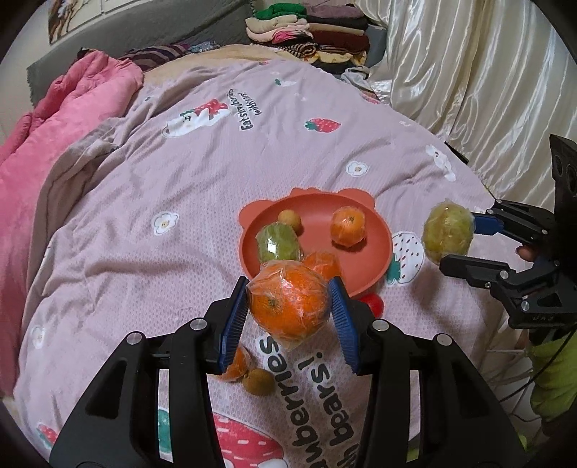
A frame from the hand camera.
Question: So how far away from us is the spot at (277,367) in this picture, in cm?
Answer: 17.0 centimetres

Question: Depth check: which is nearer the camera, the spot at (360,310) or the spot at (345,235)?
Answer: the spot at (360,310)

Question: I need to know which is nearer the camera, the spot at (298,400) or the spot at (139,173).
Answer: the spot at (298,400)

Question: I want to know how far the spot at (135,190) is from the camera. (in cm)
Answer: 25.6 centimetres

